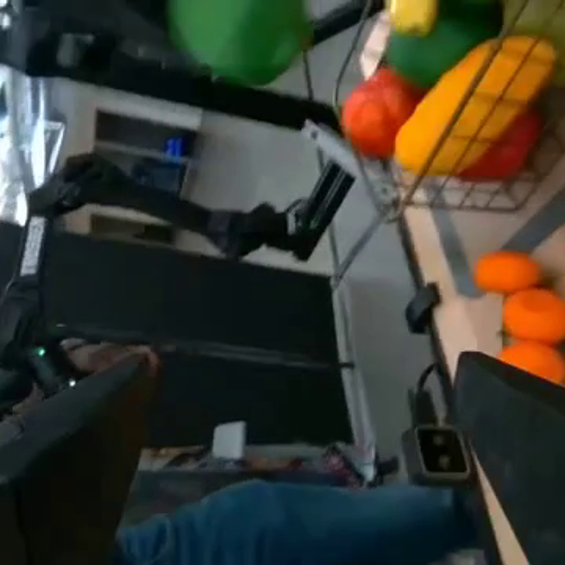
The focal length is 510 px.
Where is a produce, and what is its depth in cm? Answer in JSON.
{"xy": [521, 65], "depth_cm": 30.6}
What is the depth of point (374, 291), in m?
2.356
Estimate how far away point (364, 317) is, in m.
2.431
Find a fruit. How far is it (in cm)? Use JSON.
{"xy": [539, 319], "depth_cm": 34.4}
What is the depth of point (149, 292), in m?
2.372
